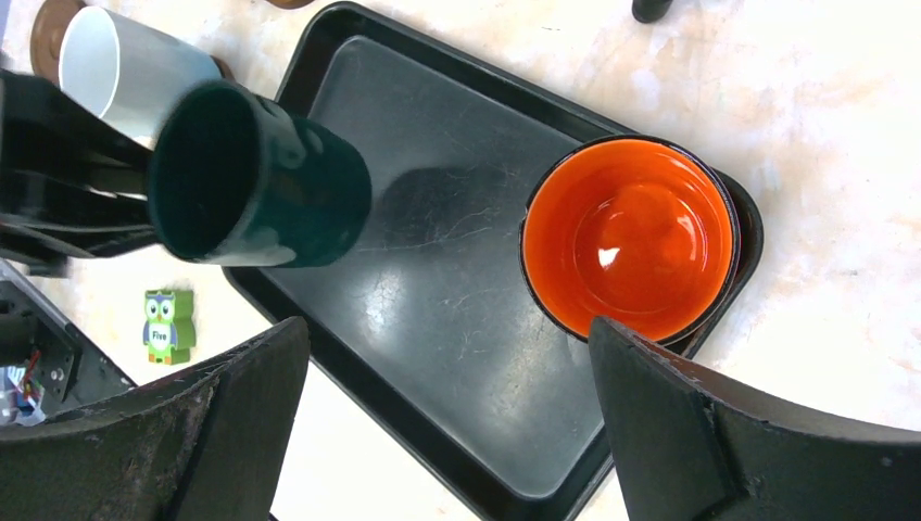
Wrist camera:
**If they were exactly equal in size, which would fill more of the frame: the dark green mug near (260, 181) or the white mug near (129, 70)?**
the dark green mug

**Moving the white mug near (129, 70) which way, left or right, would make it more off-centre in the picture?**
left

